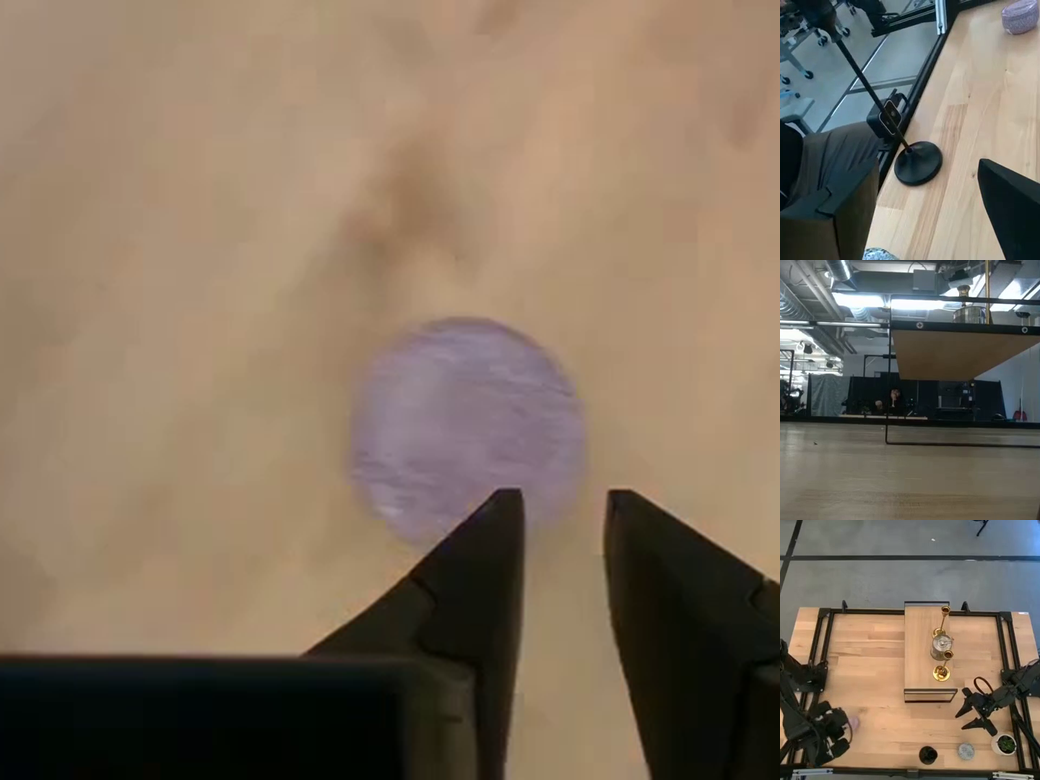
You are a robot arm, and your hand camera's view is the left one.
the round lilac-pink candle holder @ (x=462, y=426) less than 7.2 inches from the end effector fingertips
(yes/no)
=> yes
